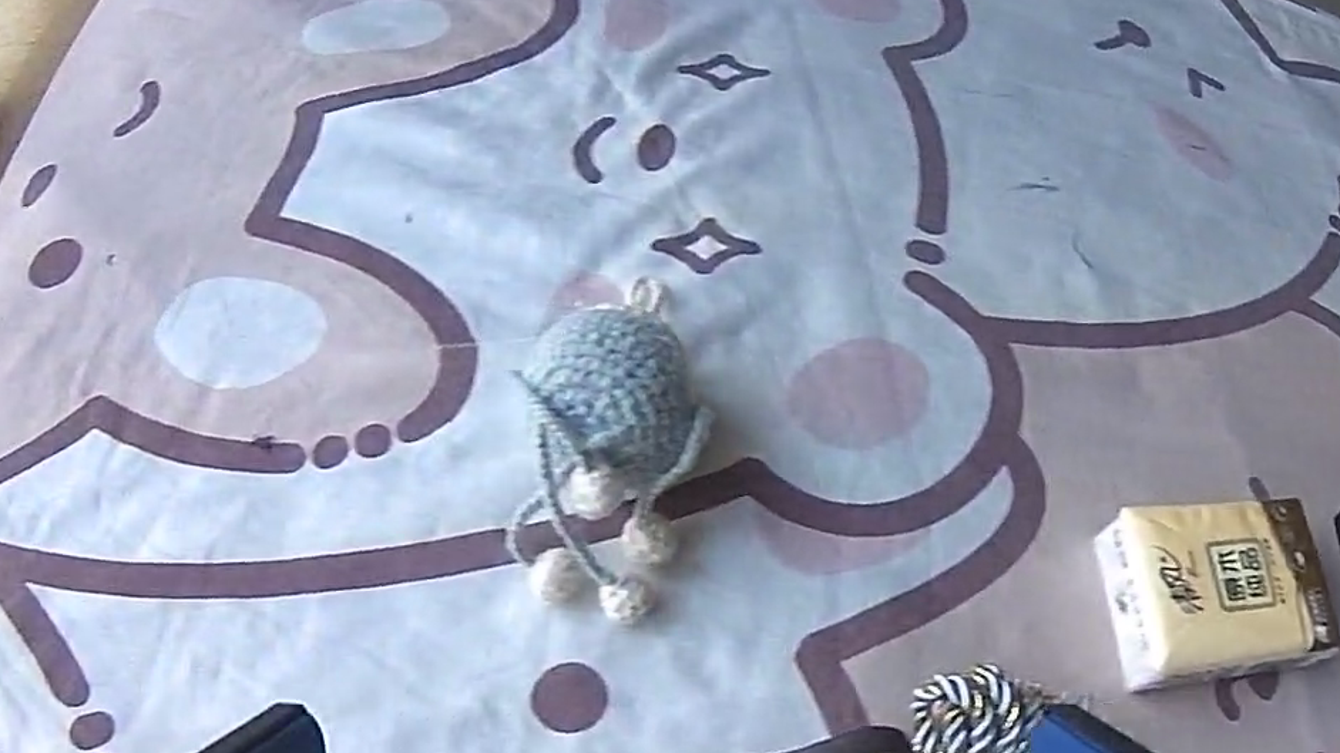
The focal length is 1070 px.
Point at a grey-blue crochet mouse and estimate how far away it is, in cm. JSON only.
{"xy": [618, 414], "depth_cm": 28.7}
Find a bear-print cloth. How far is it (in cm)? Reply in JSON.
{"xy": [1021, 228], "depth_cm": 39.6}
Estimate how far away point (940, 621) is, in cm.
31.2
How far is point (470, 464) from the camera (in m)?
0.326
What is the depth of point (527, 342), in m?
0.350
